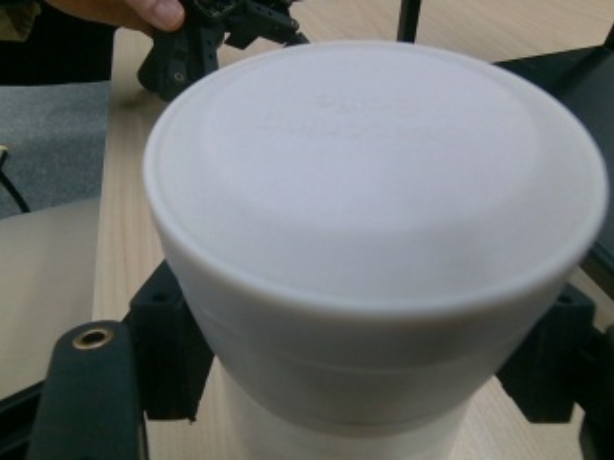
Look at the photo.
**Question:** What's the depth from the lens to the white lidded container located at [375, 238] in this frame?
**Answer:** 5.2 cm

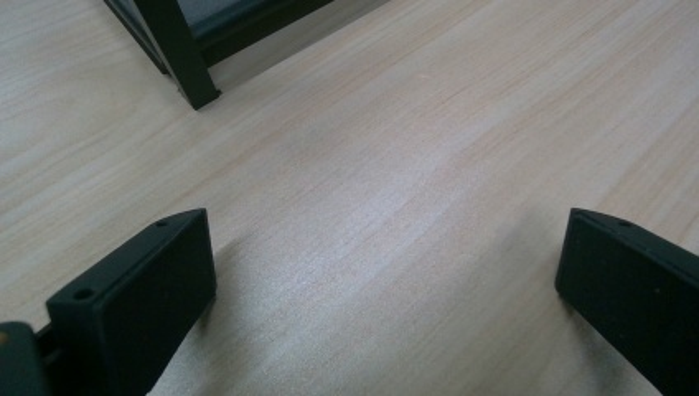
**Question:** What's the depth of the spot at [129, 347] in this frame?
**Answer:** 6.5 cm

